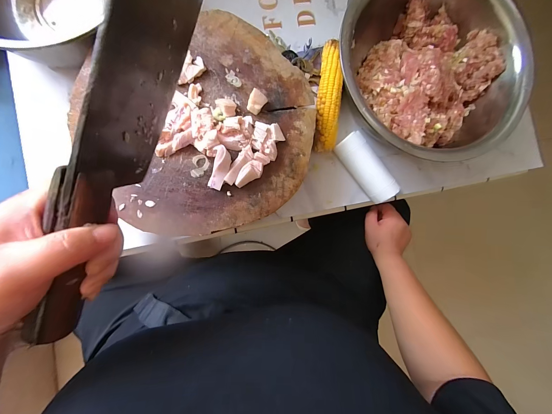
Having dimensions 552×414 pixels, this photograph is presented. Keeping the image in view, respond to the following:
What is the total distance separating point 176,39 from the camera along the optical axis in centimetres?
19.6

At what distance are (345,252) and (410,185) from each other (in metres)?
0.176

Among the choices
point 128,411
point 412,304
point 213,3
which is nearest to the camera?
point 128,411

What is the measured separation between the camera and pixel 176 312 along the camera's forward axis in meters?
0.305

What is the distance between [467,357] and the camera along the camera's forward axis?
319mm

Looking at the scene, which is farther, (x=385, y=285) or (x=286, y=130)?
(x=385, y=285)

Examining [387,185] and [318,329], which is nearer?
[318,329]

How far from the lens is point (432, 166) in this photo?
1.473ft

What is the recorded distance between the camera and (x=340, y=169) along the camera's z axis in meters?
0.438

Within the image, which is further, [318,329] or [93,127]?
[318,329]

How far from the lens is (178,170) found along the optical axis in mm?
318

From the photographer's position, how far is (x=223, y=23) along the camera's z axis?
0.334 meters

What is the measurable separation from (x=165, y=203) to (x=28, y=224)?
0.173 meters

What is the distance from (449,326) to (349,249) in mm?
187

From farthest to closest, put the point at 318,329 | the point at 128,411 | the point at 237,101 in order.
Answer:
the point at 237,101, the point at 318,329, the point at 128,411

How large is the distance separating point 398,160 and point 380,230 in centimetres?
13.0

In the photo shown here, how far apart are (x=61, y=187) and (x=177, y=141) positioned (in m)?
0.181

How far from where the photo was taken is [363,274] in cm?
43.3

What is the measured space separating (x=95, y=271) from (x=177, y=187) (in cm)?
16.6

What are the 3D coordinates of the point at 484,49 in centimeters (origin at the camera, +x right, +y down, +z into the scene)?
(34.4, -25.9, 40.2)

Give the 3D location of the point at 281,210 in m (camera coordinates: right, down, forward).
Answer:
(0.009, 0.007, 0.420)

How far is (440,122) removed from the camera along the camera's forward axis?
37.6 cm

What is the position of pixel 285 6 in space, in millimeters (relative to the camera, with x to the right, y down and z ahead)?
(17, -361, 440)
